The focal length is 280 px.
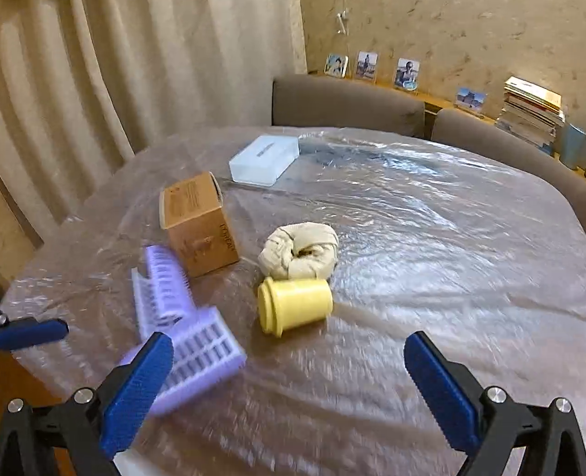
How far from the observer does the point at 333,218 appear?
10.02 inches

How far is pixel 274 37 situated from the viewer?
4.310 ft

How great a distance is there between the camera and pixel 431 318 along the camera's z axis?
17.0cm

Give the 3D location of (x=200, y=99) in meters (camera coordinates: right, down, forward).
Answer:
(-0.468, -0.712, 1.268)

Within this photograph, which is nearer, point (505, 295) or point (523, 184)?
point (505, 295)

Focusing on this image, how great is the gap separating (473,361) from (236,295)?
173mm

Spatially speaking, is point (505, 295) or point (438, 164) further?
point (438, 164)

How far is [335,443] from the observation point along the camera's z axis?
122 millimetres

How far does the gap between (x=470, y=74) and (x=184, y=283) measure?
131.6 cm

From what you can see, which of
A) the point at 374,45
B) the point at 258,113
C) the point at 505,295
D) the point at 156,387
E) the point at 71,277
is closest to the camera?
the point at 156,387

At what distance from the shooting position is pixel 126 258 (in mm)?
246

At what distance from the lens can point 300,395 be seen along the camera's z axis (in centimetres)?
14.5

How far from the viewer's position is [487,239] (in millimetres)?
216

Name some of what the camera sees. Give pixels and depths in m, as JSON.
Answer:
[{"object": "yellow cup", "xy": [293, 306], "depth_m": 0.162}, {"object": "white flat box", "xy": [264, 159], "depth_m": 0.304}]

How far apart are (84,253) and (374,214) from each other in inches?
12.43

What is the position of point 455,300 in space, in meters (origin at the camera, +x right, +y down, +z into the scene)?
(0.118, 0.043, 0.178)

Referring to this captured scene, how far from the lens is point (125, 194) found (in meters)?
0.339

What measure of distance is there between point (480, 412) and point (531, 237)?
0.251 m
